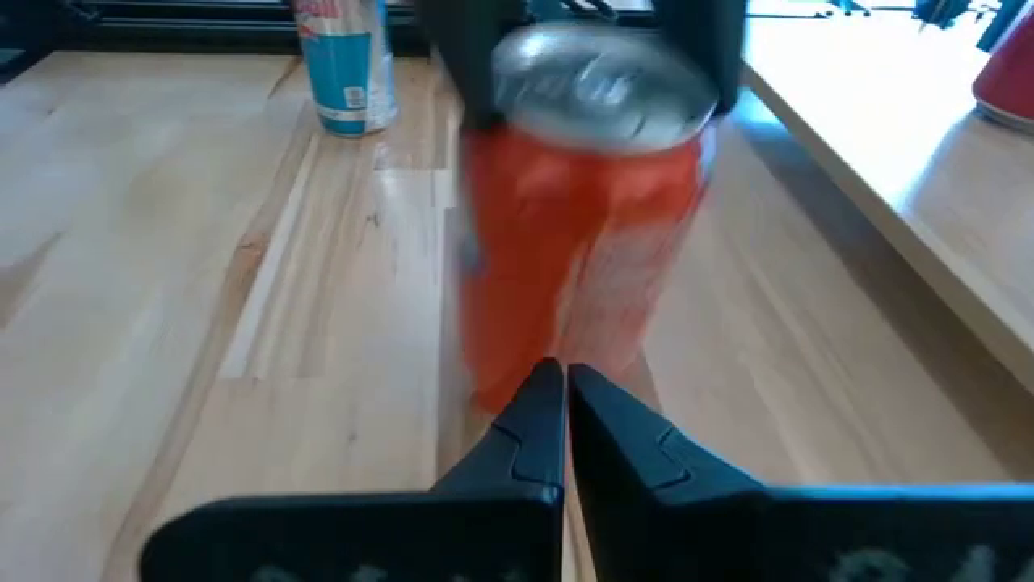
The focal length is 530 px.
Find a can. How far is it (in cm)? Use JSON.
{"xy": [587, 172], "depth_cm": 10.8}
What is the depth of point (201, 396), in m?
0.20
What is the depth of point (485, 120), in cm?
11.3
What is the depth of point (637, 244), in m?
0.12
